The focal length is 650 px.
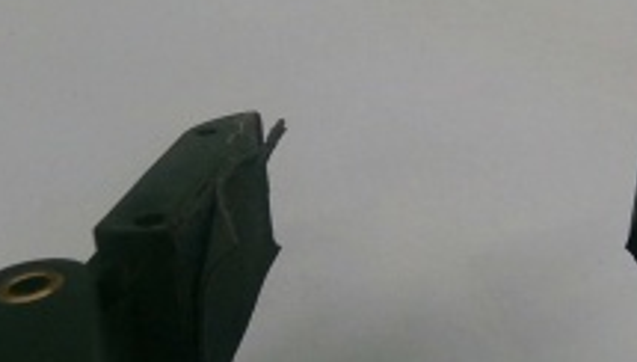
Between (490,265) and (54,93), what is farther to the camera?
(54,93)

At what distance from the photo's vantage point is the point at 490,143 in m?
0.178

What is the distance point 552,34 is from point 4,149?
16.6cm

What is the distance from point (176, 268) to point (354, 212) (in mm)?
87

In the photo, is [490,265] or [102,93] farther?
[102,93]

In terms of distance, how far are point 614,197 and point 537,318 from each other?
0.047 m

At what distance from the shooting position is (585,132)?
0.182 meters

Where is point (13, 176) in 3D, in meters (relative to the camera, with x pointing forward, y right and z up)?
(0.169, -0.073, 0.001)

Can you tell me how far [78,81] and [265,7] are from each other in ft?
0.202

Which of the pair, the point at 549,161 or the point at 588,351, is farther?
the point at 549,161

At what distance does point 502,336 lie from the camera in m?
0.140

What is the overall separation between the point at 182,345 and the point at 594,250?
0.113 m

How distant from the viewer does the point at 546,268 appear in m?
0.152

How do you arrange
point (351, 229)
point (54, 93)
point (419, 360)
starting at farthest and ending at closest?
point (54, 93) > point (351, 229) > point (419, 360)

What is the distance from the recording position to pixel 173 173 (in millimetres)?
92

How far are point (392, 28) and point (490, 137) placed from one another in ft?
0.178

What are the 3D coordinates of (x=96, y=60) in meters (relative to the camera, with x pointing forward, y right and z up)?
(0.197, -0.062, 0.034)

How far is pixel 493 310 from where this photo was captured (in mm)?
145

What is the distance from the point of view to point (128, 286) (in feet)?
0.263

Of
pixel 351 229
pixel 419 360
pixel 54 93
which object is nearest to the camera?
pixel 419 360

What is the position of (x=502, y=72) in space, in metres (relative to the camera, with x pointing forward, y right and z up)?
(0.198, 0.058, 0.034)

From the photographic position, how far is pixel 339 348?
0.457 ft

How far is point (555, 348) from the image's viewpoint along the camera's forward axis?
0.138 meters
